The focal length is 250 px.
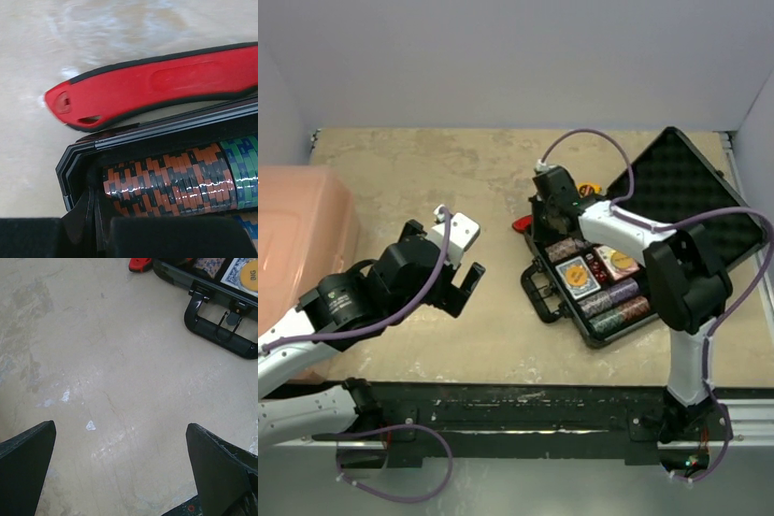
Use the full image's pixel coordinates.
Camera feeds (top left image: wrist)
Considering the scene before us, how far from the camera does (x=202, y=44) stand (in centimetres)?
16.8

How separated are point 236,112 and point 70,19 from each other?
0.128m

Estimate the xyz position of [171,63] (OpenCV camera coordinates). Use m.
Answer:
(0.025, -0.039, 0.150)

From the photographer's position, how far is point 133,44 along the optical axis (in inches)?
6.80

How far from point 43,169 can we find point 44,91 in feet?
0.203

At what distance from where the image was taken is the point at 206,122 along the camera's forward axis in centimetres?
12.7

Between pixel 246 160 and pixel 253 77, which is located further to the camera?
pixel 253 77

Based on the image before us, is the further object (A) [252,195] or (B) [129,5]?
(B) [129,5]

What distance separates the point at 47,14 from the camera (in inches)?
6.95

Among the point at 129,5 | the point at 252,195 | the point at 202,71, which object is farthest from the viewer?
the point at 129,5

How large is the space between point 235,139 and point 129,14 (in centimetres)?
10.6

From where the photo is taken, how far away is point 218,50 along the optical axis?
150mm

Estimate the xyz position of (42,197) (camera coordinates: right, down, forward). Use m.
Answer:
(-0.072, 0.056, 0.195)

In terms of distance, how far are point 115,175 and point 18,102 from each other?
109 mm

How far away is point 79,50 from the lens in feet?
0.581

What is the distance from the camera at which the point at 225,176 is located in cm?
12.0

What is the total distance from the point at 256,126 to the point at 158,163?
55 millimetres

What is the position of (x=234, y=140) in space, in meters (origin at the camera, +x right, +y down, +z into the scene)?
(0.053, 0.006, 0.132)

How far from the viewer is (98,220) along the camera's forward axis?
0.098 m

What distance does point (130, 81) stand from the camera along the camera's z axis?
0.495 ft

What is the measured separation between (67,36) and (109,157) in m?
0.097

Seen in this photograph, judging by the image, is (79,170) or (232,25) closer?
(79,170)

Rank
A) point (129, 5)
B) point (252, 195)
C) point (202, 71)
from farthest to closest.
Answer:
point (129, 5), point (202, 71), point (252, 195)
